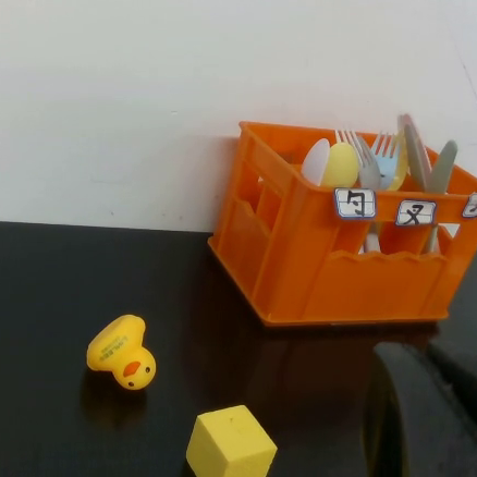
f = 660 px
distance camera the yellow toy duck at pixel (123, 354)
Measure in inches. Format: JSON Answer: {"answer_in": 17.7}
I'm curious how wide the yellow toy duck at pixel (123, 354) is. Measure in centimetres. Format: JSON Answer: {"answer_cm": 4.7}
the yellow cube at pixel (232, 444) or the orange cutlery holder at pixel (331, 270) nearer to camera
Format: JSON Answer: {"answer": "yellow cube"}
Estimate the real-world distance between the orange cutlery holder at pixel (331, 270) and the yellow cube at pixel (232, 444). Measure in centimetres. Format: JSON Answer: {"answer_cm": 21.2}
